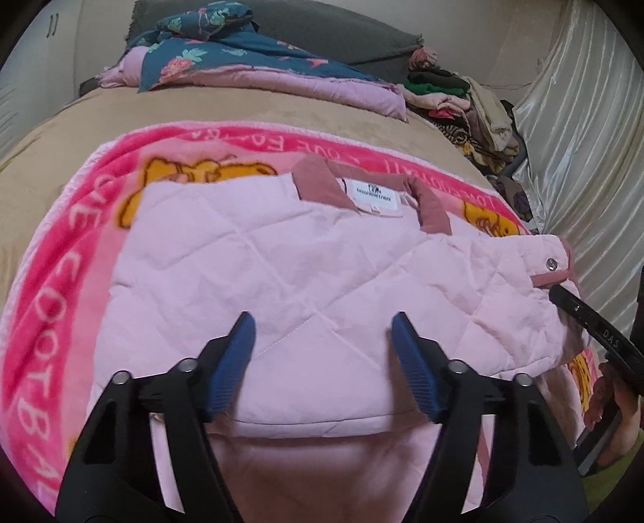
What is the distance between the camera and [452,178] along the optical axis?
22.66 inches

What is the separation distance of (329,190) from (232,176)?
0.457ft

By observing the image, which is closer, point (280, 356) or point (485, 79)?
point (280, 356)

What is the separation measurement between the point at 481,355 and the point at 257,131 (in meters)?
0.473

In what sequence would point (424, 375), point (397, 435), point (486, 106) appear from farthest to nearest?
1. point (486, 106)
2. point (397, 435)
3. point (424, 375)

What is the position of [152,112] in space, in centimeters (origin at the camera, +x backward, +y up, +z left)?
(-49.0, 40.8, 47.7)

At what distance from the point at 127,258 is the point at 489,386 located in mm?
212

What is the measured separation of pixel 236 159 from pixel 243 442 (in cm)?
35.5

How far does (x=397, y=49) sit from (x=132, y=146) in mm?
1840

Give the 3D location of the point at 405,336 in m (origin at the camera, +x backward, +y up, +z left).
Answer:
(-0.104, -0.037, -0.038)

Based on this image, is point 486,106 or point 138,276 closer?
point 138,276

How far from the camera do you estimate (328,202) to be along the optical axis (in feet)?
0.865

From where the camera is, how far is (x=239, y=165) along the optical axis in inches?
13.04

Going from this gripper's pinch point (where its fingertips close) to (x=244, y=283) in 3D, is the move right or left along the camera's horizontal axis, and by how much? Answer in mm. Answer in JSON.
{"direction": "left", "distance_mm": 46}

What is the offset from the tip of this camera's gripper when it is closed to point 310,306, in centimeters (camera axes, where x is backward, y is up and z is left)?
(-1.2, 0.5, 0.6)

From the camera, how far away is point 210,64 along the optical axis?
65.9 centimetres

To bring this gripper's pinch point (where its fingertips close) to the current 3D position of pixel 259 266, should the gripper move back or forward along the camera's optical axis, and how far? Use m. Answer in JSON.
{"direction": "forward", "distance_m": 0.022}

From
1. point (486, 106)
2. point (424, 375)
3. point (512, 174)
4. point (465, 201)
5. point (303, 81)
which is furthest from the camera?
point (512, 174)

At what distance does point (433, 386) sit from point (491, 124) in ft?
5.804

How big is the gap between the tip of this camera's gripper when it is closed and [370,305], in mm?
36

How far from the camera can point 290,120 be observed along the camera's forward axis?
586 millimetres

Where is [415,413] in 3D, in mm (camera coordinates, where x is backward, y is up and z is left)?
(-109, -86, -52)

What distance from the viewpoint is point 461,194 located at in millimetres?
541

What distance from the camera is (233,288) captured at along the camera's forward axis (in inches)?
5.51

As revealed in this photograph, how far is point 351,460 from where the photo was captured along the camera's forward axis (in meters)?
0.114

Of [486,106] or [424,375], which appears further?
[486,106]

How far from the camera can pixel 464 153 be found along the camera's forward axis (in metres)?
1.328
